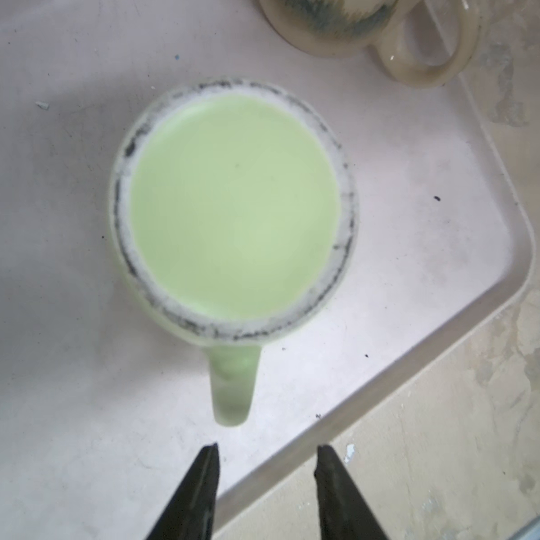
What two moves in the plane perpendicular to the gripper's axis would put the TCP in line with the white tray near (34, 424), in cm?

Left by 11.5 centimetres / down by 4.8 centimetres.

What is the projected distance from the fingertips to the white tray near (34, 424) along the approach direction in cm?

4.1 centimetres.

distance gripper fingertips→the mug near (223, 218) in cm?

6.6 centimetres.

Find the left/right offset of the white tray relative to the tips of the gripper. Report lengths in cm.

Left by 11.5 centimetres.

